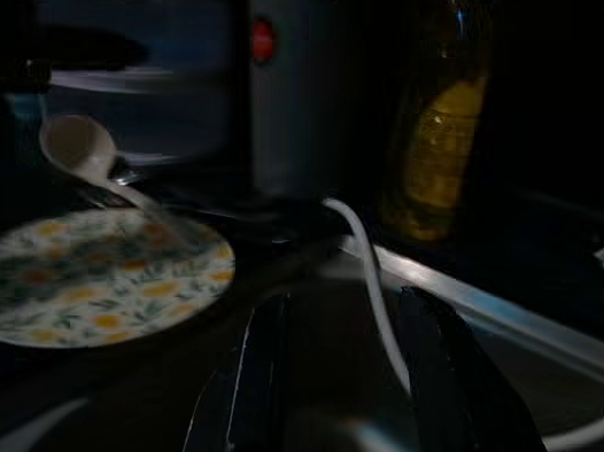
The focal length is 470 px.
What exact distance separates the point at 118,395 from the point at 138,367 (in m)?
0.021

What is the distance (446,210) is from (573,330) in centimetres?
15.2

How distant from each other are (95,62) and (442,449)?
0.323 meters

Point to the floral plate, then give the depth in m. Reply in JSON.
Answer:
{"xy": [92, 278], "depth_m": 0.352}

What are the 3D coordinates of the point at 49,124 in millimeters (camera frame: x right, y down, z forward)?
(-269, -108, 494)

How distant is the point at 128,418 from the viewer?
31.0 centimetres

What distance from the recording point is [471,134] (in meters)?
0.418

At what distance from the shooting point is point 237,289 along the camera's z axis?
1.265ft

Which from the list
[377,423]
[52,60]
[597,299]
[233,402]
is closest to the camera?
[233,402]

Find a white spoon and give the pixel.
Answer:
(77, 143)

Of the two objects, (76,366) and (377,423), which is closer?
(76,366)

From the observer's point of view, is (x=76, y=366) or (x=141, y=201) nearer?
(x=76, y=366)

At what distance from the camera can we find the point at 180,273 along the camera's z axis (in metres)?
0.361

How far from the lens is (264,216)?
0.473 metres

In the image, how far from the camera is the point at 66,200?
47.7 cm

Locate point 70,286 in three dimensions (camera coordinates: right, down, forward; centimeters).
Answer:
(-17.1, 4.4, 34.1)

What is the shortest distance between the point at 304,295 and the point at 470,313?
14.9cm

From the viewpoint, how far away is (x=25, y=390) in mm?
270

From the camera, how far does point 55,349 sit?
0.958 ft
